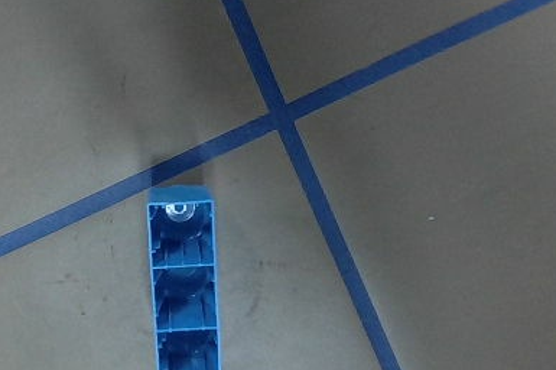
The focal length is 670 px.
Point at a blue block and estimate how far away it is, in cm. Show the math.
Location: (182, 213)
Endpoints: (152, 290), (217, 287)
Apparent size = √((217 - 152)² + (290 - 287)²) = 65 px
Physical size ≈ 3.3 cm
Distance from the camera = focal length · physical size / apparent size = 670 · 3.3 / 65 = 34.0 cm
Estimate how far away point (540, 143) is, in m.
0.37
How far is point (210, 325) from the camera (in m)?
0.33
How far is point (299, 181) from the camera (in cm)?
36.9
